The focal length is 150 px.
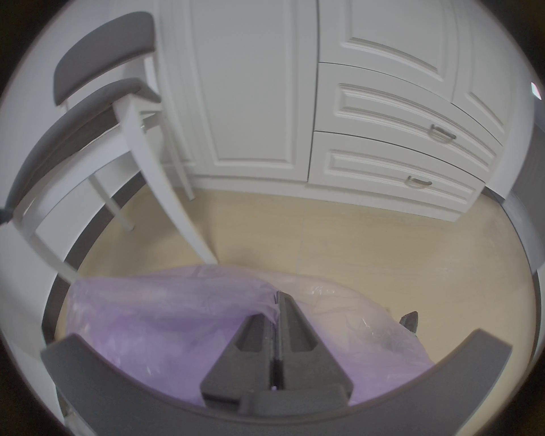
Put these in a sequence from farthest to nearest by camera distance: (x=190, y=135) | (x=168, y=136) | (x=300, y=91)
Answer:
(x=190, y=135), (x=168, y=136), (x=300, y=91)

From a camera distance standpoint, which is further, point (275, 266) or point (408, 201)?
point (408, 201)

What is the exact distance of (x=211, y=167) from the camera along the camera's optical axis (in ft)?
1.771

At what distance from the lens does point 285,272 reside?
380 mm

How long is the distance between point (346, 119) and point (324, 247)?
1.202ft

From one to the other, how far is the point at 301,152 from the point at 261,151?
5.12 inches

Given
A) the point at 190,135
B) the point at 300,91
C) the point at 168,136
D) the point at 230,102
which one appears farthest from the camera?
the point at 190,135

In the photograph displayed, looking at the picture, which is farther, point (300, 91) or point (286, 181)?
point (286, 181)

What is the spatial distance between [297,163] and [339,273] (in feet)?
1.169

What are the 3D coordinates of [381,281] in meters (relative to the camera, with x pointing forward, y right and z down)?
(0.332, 0.301, 0.174)

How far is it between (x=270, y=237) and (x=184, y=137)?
0.487m

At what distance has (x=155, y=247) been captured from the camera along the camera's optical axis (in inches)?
17.53

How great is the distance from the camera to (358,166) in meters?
0.405

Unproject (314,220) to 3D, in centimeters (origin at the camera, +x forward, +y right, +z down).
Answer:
(49.7, 14.7, 0.7)

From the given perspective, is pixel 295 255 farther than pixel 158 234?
No

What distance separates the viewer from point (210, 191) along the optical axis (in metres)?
0.641

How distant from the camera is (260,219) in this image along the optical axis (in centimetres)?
51.3

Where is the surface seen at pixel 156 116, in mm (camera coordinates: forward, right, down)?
(332, -370, -324)

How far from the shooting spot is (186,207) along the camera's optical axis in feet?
1.907

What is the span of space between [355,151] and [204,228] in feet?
1.814

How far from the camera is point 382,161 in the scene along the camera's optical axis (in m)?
0.371

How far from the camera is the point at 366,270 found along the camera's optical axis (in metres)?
0.360

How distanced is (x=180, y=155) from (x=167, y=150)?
0.258ft
